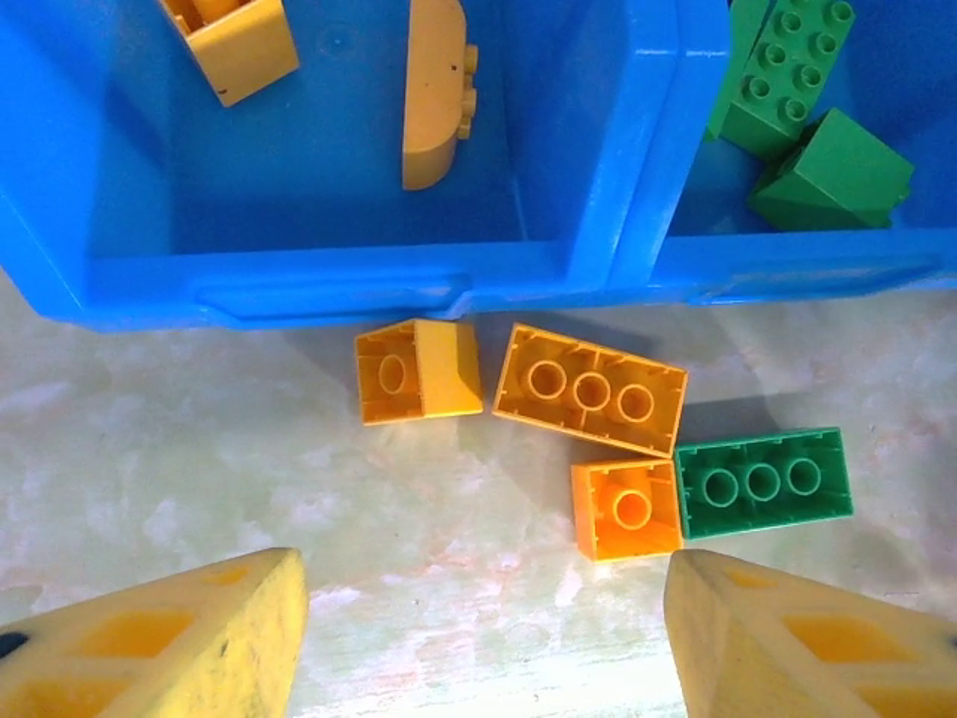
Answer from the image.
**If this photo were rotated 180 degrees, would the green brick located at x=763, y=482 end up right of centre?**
no

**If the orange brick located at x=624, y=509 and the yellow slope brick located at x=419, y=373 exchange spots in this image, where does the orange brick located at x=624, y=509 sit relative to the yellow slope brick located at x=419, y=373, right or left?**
left

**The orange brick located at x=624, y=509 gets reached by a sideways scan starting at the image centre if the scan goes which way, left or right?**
right

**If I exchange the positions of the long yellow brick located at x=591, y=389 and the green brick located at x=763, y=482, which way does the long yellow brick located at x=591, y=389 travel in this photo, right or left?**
right

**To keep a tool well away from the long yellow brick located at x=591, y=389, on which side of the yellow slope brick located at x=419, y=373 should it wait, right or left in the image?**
left

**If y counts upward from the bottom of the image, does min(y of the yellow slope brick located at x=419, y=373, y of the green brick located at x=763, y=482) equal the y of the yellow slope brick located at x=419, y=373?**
no

